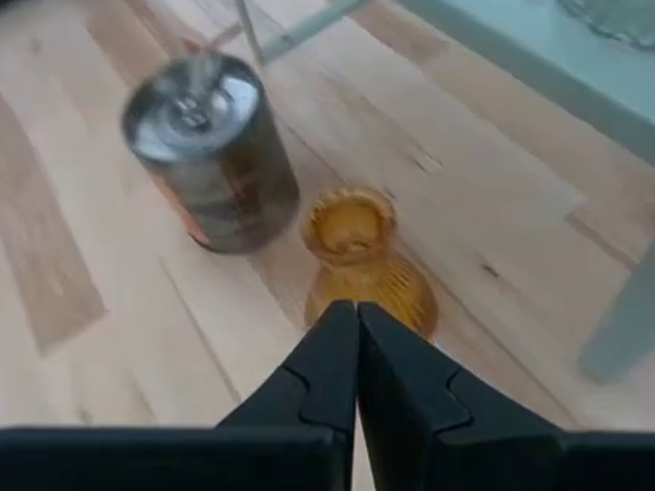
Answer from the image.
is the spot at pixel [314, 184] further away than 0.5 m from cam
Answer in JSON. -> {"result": false}
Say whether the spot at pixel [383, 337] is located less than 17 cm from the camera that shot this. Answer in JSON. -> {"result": true}
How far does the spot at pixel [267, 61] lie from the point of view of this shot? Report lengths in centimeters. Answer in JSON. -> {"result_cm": 40.2}
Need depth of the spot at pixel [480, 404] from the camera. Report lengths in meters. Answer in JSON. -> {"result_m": 0.065}
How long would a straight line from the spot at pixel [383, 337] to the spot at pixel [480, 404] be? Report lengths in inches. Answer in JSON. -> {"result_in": 0.9}
